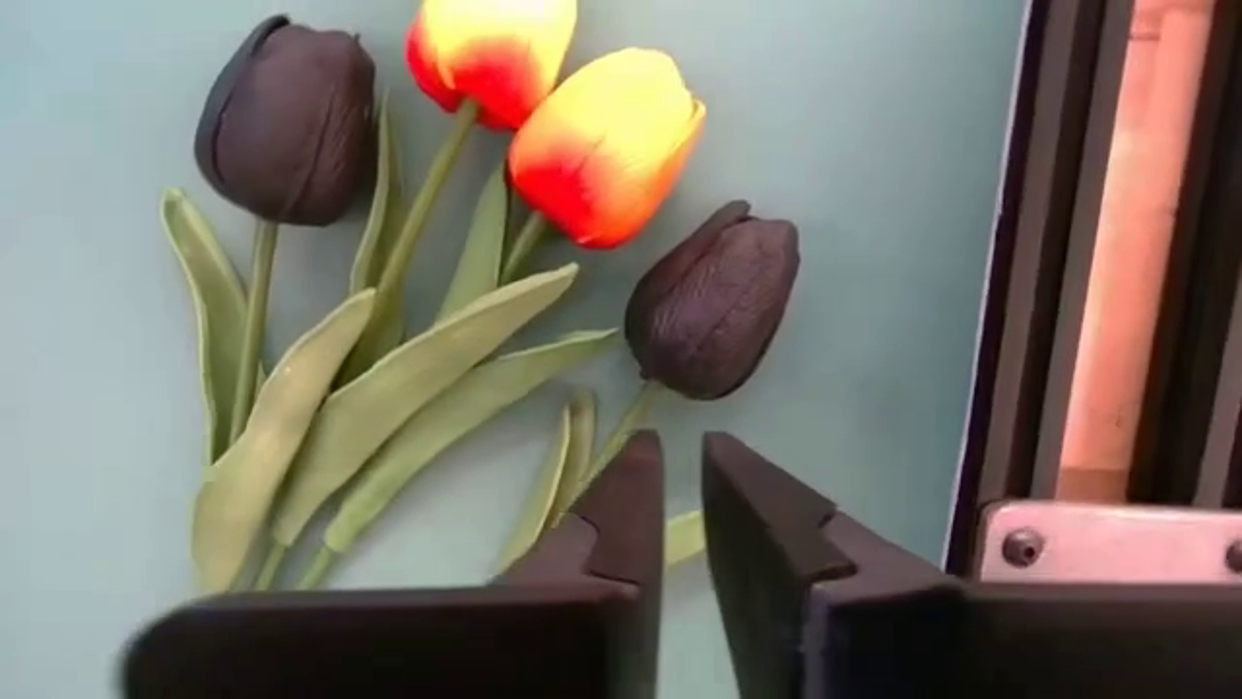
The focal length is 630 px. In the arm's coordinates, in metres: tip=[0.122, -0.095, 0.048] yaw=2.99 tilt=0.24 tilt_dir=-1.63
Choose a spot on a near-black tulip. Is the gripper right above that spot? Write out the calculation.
Near-black tulip: at (709, 301)
Spot straight below the gripper: (681, 403)
Gap right in the picture ≈ 0.006 m
Gap up in the picture ≈ 0.025 m
Picture right, in the arm's axes = (cos(yaw), sin(yaw)) = (cos(2.99), sin(2.99)) = (-0.989, 0.151)
Picture up, in the arm's axes = (-sin(yaw), cos(yaw)) = (-0.151, -0.989)
Move = gap right × picture right + gap up × picture up = 0.006 × (-0.989, 0.151) + 0.025 × (-0.151, -0.989) = (-0.010, -0.024) m
New position = tip + move = (0.122, -0.095) + (-0.010, -0.024) = (0.112, -0.119) m
Length of the move = √((-0.010)² + (-0.024)²) = 0.026 m
Lined up (within 0.02 m)? 0.026 ≥ 0.02, so no
